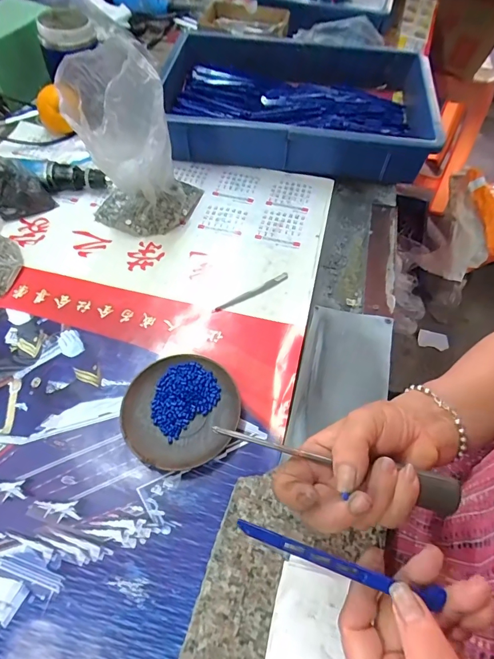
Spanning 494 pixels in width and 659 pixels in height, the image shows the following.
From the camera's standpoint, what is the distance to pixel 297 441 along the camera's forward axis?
38.1 cm

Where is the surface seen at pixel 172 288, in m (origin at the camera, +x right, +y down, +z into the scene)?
(-0.093, -0.052, 0.482)

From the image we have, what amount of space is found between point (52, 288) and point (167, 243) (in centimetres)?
15.6

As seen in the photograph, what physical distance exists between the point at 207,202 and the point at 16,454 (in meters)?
0.400

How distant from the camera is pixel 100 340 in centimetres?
43.8

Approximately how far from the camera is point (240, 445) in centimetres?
37.6

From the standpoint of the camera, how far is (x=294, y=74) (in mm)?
793

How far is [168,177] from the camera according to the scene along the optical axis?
0.514 metres

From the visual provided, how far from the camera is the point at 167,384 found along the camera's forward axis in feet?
1.314

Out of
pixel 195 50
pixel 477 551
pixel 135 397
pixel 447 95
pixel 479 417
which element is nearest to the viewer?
pixel 477 551

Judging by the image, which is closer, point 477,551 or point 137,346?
point 477,551

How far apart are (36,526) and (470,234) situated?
142.3cm

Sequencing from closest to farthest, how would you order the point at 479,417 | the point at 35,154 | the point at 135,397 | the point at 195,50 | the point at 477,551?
1. the point at 477,551
2. the point at 479,417
3. the point at 135,397
4. the point at 35,154
5. the point at 195,50

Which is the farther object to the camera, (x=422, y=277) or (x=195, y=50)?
(x=422, y=277)

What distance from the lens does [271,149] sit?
57.0cm

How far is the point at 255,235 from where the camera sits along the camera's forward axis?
53.6 cm

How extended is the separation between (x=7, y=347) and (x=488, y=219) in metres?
1.236

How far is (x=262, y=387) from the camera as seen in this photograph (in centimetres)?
41.3

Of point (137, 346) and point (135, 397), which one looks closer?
point (135, 397)

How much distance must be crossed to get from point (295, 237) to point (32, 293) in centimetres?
34.5

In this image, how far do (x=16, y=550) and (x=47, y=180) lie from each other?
18.16 inches

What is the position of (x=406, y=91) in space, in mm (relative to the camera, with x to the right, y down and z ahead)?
(294, -437, 711)

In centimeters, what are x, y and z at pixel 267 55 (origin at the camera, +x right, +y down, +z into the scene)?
(4.0, -52.7, 74.4)
